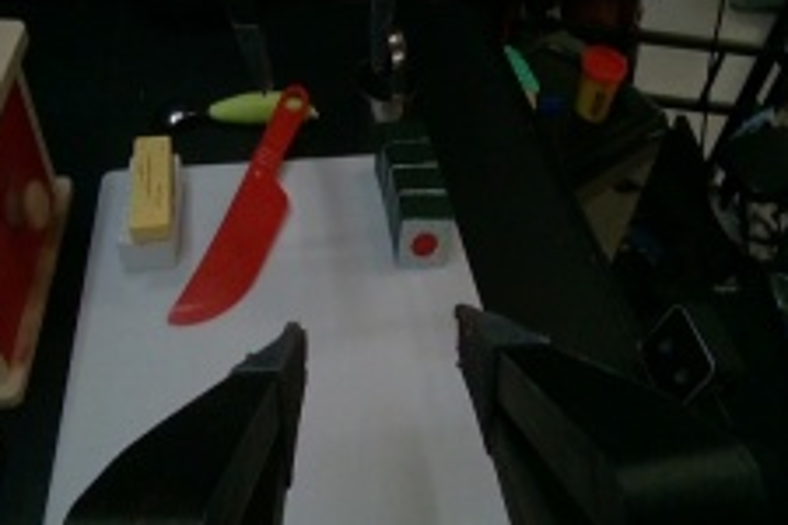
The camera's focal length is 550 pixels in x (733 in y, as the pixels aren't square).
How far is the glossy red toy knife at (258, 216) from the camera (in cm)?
40.4
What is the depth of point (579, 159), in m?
0.876
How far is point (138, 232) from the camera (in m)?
0.373
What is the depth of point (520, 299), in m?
0.410
